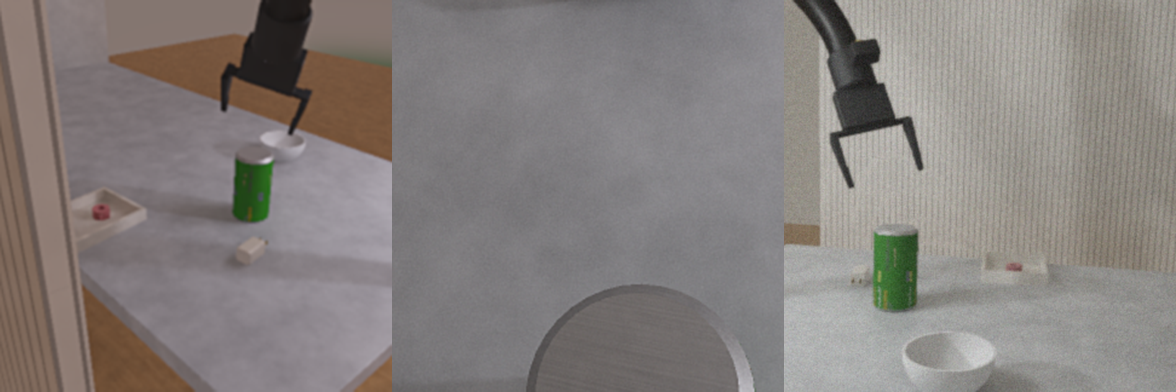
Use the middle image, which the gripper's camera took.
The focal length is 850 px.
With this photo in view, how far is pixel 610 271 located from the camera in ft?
1.278

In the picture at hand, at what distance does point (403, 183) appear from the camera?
431mm

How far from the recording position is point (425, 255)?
41.2 cm

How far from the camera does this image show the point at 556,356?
25.2 cm

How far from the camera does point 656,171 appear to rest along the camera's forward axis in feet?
1.329

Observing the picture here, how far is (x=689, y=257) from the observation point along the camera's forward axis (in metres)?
0.385

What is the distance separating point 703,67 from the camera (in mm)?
423

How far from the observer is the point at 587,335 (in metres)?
0.253
